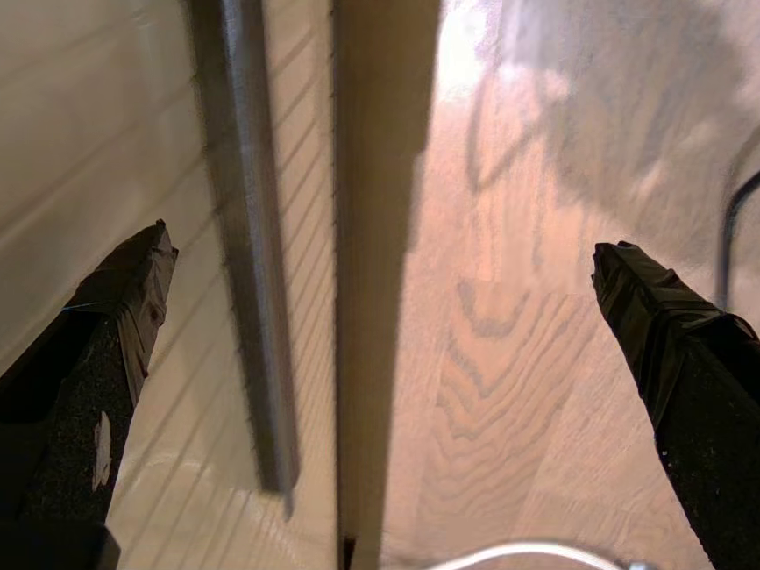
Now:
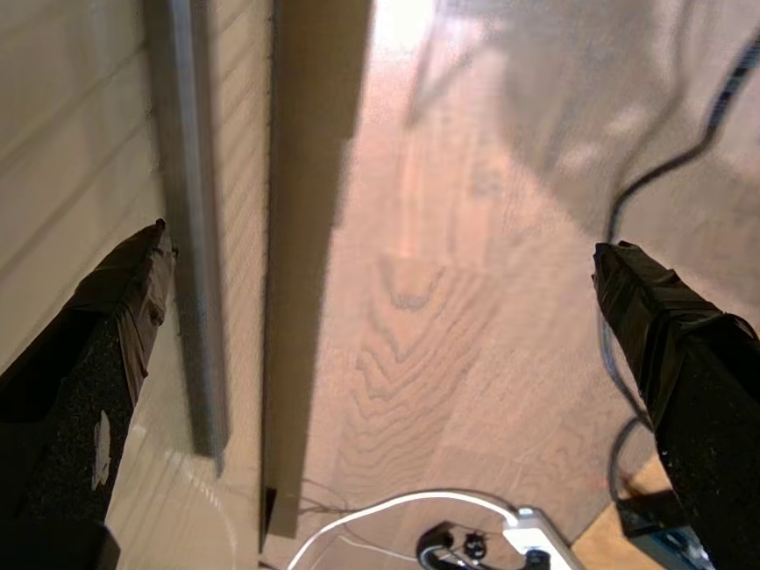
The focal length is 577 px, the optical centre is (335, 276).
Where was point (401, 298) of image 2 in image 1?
[484, 326]
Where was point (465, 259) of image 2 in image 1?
[553, 279]
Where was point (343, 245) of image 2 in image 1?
[418, 270]
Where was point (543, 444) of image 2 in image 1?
[654, 489]
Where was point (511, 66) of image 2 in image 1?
[594, 59]
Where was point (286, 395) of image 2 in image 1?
[362, 436]
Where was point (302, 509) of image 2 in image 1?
[383, 562]
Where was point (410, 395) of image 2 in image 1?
[497, 433]
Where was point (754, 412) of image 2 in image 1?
on the gripper
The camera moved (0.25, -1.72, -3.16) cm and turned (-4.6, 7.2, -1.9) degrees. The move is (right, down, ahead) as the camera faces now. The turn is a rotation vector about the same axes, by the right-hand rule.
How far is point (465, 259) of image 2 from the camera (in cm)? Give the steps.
In image 1: (553, 279)
Lens distortion: small
Without the rotation = (553, 279) rotated by (4.6, -7.2, 1.9) degrees = (474, 239)
Disparity in y = 239 - 259 = -20 px
Pixels from centre = 239 - 276 = -37 px
Depth = (focal length × move down - pixels from centre × move ahead) / disparity = (577 × (-1.72) - (-37) × (-3.16)) / (-20) = (-992.44 - 116.92) / (-20) = -1109.36 / (-20) = 55.5 cm
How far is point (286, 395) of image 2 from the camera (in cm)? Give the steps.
In image 1: (362, 436)
Lens distortion: small
Without the rotation = (362, 436) rotated by (4.6, -7.2, 1.9) degrees = (285, 387)
Disparity in y = 387 - 395 = -8 px, too small to triangulate
Estimated depth ≈ 74.4 cm
